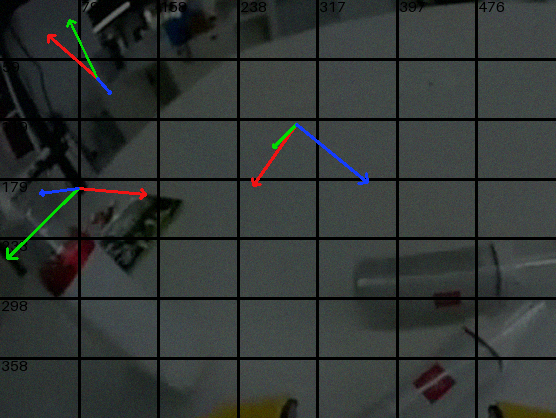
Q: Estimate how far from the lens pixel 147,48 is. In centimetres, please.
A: 317.4cm.
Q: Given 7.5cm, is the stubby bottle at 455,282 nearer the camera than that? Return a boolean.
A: False
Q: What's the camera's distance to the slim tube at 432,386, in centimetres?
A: 13.4cm.
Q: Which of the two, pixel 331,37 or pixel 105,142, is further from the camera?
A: Pixel 105,142.
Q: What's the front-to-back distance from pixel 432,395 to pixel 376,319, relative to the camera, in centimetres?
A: 7.3cm.
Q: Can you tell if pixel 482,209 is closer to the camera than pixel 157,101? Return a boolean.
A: True
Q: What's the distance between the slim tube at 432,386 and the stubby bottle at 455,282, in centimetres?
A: 6.5cm.
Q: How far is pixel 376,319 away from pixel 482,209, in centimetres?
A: 11.7cm.
